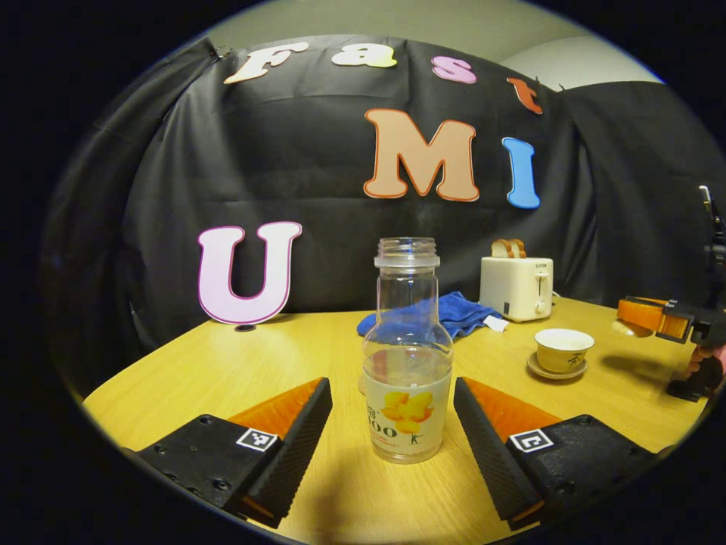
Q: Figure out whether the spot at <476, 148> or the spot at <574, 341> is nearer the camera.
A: The spot at <574, 341>
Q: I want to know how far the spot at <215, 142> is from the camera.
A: 0.649 metres
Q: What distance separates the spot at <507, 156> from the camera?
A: 0.747 metres
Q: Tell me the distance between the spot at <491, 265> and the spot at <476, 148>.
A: 0.509 metres
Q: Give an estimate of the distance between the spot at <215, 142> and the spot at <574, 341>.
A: 1.165 metres
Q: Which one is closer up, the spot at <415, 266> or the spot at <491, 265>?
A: The spot at <415, 266>
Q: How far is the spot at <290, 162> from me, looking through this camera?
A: 0.695 metres
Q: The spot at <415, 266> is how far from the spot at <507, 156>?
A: 0.971 metres
